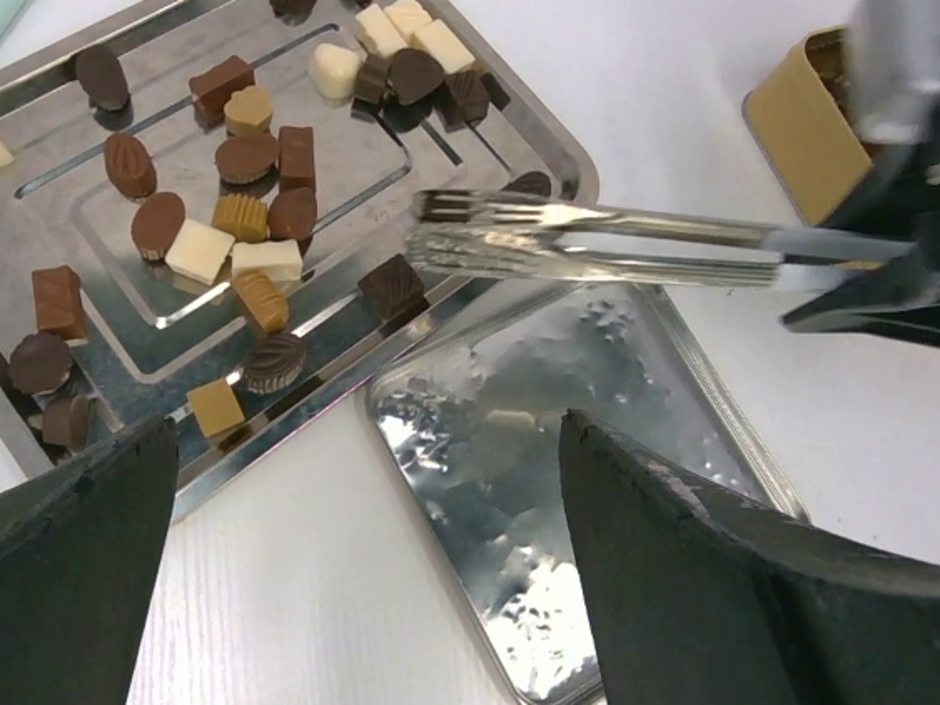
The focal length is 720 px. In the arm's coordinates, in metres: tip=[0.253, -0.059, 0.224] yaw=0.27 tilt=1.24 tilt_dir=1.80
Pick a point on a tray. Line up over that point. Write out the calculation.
Tray: pixel (169, 334)
Going straight down, the gripper lands at: (320, 523)
Offset right in the picture ~ -0.079 m
Offset up in the picture ~ 0.092 m
Picture right, in the arm's axes = (cos(yaw), sin(yaw)) = (cos(0.27), sin(0.27)) = (0.964, 0.267)
Picture up, in the arm's axes = (-sin(yaw), cos(yaw)) = (-0.267, 0.964)
Move = offset right * picture right + offset up * picture up = -0.079 * (0.964, 0.267) + 0.092 * (-0.267, 0.964) = (-0.101, 0.068) m
Goal = tip + move = (0.253, -0.059) + (-0.101, 0.068) = (0.152, 0.009) m
Distance to move = sqrt((-0.101)**2 + 0.068**2) = 0.122 m
Lined up before the move (within 0.02 m)? 0.122 >= 0.02, so no
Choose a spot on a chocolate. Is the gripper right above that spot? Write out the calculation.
Chocolate: pixel (131, 167)
Going straight down, the gripper lands at: (320, 523)
Offset right in the picture ~ -0.105 m
Offset up in the picture ~ 0.179 m
Picture right, in the arm's axes = (cos(yaw), sin(yaw)) = (cos(0.27), sin(0.27)) = (0.964, 0.267)
Picture up, in the arm's axes = (-sin(yaw), cos(yaw)) = (-0.267, 0.964)
Move = offset right * picture right + offset up * picture up = -0.105 * (0.964, 0.267) + 0.179 * (-0.267, 0.964) = (-0.149, 0.145) m
Goal = tip + move = (0.253, -0.059) + (-0.149, 0.145) = (0.104, 0.086) m
Distance to move = sqrt((-0.149)**2 + 0.145**2) = 0.208 m
Lined up (within 0.02 m)? 0.208 >= 0.02, so no
